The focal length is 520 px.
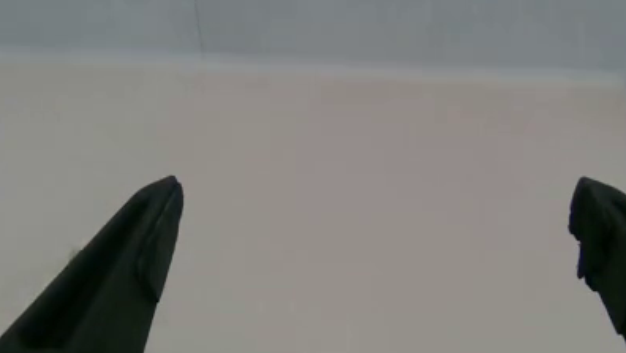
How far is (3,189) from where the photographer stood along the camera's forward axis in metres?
0.529

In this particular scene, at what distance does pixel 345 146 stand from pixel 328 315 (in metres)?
0.242

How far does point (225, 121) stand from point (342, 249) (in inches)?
10.14

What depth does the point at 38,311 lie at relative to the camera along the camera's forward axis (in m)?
0.086

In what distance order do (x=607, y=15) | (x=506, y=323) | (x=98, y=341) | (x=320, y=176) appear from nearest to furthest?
(x=98, y=341) → (x=506, y=323) → (x=320, y=176) → (x=607, y=15)

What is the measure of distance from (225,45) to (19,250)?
0.443 meters

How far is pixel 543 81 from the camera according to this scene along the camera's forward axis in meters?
0.747

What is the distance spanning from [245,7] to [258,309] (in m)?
0.497

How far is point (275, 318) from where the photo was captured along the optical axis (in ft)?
1.304

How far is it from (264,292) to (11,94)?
493 millimetres

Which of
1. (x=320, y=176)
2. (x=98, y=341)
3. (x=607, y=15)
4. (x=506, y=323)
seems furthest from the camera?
(x=607, y=15)

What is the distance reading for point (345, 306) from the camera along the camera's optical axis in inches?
16.04

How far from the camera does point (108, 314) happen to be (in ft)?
0.291

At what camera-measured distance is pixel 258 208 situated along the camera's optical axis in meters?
0.504

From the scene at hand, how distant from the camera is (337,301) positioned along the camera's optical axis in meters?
0.412

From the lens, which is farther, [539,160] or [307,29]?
[307,29]

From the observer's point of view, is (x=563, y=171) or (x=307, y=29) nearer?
(x=563, y=171)

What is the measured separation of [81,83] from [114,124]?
0.136 metres

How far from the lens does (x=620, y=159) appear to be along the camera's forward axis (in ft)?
1.924

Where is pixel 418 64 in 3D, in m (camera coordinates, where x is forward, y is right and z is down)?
(0.779, 0.160, -0.169)

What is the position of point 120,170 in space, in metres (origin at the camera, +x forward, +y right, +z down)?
(0.553, -0.201, -0.006)

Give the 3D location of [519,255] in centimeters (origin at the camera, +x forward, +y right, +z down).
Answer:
(45.5, 18.9, 7.3)

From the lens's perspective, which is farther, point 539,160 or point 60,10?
point 60,10
